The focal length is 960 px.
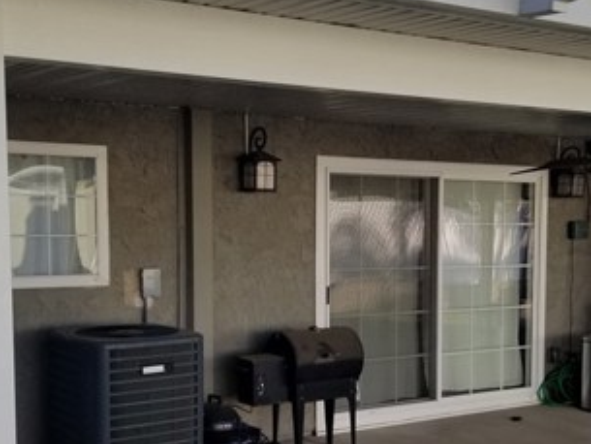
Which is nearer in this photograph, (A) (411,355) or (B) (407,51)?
(B) (407,51)

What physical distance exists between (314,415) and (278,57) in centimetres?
451

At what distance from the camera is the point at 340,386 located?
21.1ft

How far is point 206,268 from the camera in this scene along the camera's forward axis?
6.44 meters

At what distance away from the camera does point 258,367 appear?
6.20 metres

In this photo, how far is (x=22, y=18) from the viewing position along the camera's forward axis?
254 centimetres

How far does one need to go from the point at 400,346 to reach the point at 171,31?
5366mm

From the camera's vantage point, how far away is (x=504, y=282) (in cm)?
843

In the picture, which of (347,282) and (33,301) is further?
(347,282)

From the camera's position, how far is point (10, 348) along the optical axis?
97.5 inches

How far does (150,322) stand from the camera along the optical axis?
6.28 meters

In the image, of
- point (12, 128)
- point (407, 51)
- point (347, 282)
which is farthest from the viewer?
point (347, 282)

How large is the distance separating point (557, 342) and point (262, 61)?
637cm

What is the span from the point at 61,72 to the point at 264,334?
2699mm

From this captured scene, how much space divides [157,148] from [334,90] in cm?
325

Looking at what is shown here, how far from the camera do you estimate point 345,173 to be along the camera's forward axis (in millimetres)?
7305

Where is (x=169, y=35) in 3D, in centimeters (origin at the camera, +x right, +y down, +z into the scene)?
(-36, -53, 279)

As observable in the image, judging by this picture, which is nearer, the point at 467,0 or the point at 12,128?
the point at 467,0

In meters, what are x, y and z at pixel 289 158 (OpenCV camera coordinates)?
(-0.04, -0.46, 6.94)

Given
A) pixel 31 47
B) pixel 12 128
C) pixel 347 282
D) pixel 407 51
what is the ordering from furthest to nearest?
pixel 347 282 > pixel 12 128 > pixel 407 51 > pixel 31 47

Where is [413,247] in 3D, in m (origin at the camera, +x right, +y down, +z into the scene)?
(0.97, 0.21, 7.89)

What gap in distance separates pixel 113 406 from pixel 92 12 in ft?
9.72

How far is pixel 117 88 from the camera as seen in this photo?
528 centimetres
